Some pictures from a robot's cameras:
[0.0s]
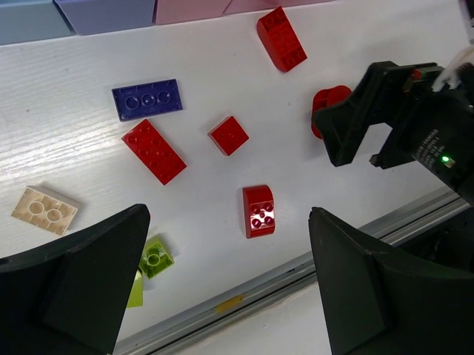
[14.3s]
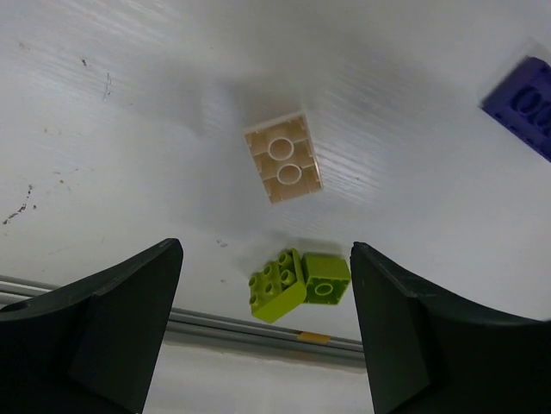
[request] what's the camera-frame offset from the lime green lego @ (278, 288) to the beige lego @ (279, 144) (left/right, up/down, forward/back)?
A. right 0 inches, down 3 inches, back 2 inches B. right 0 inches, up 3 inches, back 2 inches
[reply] B
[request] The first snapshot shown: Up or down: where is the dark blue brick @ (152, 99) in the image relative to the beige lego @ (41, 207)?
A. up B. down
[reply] A
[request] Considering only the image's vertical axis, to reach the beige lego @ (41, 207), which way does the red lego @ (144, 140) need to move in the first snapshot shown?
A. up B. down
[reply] B
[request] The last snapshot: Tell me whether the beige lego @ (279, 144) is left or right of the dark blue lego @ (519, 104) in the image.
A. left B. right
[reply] A
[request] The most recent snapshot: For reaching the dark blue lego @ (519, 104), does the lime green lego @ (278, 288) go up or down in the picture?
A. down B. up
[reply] B
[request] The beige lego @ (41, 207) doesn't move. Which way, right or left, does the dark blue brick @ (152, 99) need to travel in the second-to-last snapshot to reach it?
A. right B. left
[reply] B
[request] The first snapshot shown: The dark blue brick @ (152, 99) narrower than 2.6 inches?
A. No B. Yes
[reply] B
